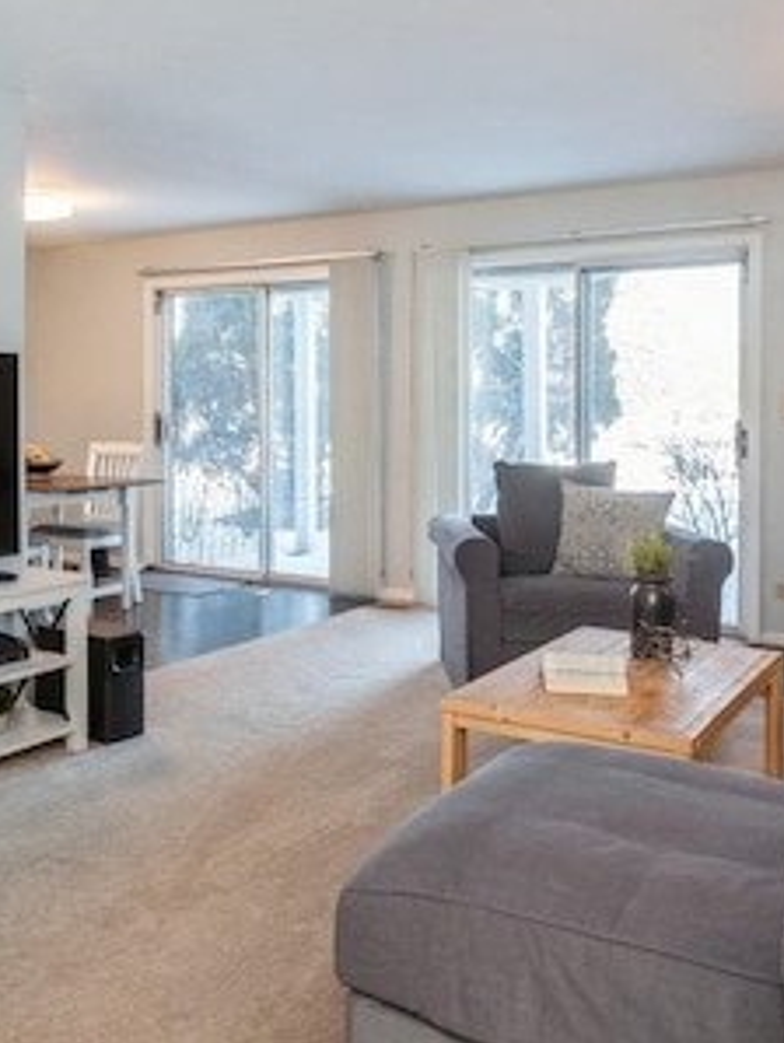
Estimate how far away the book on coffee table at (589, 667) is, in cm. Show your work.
Edges: (538, 663), (629, 663)
Physical span ≈ 24.1 cm
Apparent span = 629 - 538 = 91 px
Focal length ≈ 1110 px
Depth = focal length × physical span / apparent span = 1110 × 24.1 / 91 = 294.0 cm
